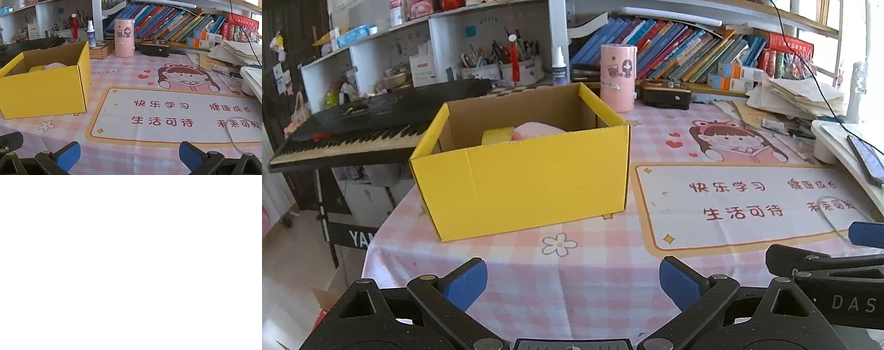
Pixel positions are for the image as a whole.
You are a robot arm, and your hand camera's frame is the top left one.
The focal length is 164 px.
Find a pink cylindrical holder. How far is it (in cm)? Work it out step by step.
Location: (124, 38)
Edges: (114, 38), (134, 38)
Size in pixels = 134 - 114 = 20 px
Real size: about 8.1 cm
Depth = focal length * real size / size in pixels = 164 * 8.1 / 20 = 66.4 cm
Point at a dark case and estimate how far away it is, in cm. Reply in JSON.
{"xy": [155, 46], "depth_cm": 66.9}
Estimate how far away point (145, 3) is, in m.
0.710
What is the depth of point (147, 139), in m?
0.304
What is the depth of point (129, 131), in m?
0.324
